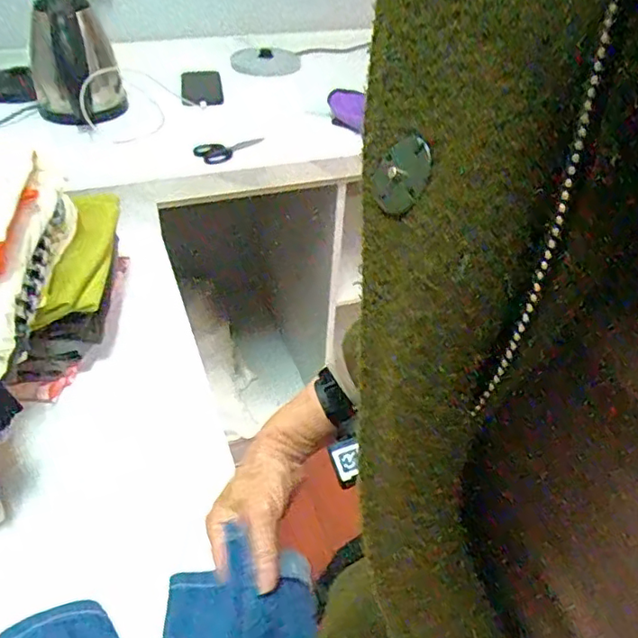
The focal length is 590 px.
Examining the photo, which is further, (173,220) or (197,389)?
(197,389)

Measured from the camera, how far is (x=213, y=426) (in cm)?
152.6

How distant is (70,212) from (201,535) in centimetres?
103.7

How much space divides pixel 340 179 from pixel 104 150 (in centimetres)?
43.7

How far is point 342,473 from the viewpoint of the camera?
17.98 inches

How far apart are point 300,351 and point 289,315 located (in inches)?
5.09

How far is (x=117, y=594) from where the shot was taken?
1370mm

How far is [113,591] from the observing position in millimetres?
1364

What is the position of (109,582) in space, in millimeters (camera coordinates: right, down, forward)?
(-486, 611, 1357)

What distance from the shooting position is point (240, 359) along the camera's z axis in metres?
1.50

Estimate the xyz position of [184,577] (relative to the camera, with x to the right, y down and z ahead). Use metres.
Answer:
(-0.118, 0.226, 0.513)

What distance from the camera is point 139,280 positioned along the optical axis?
1127 millimetres

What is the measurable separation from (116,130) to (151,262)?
0.27m

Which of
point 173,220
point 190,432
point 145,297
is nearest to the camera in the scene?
point 173,220

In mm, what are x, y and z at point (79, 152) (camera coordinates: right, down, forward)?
(-433, -301, 1058)

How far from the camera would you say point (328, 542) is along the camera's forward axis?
668 mm

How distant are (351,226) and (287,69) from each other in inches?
19.40

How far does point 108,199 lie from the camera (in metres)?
0.81

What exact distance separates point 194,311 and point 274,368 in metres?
0.32

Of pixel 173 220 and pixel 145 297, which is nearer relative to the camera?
pixel 173 220

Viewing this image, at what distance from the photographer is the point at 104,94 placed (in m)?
1.11

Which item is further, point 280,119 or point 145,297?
point 280,119

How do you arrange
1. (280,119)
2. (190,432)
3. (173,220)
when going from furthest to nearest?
1. (190,432)
2. (280,119)
3. (173,220)
